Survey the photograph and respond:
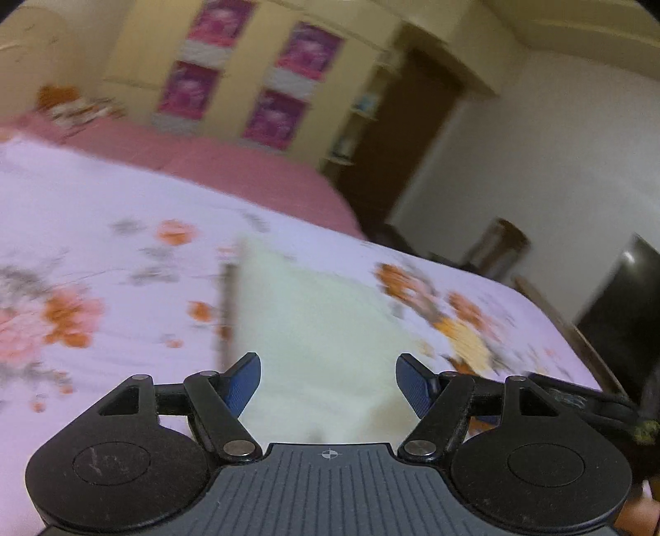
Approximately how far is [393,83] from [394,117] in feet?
1.262

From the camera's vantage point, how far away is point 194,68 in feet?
5.633

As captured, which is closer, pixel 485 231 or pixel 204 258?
pixel 204 258

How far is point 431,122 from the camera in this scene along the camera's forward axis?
2968 millimetres

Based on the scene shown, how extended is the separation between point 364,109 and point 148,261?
302.2 centimetres

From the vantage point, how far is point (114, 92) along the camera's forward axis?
1.579 meters

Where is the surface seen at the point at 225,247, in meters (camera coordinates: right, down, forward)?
(-0.125, -0.047, 0.341)

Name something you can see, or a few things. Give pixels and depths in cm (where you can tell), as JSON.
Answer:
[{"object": "floral bedspread", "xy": [83, 256], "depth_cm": 20.8}, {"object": "cream knitted garment", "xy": [314, 330]}, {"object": "dark door", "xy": [413, 136], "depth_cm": 302.4}, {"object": "black screen", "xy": [627, 297]}, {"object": "pink blanket", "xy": [215, 165], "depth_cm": 130.3}, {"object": "chair", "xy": [503, 248], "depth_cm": 219.2}]

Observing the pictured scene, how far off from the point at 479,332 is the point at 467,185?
2.751 meters

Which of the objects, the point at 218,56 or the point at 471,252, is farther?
the point at 471,252

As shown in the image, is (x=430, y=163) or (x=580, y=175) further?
(x=430, y=163)

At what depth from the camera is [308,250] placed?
1.419 ft

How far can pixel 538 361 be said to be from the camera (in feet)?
1.688

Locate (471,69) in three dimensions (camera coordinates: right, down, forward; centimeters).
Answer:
(134.6, -213.7, 222.8)

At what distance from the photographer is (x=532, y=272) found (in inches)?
79.69

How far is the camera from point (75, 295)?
0.581 ft

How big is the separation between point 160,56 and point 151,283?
8.125 ft

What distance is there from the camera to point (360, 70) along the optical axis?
2.086m
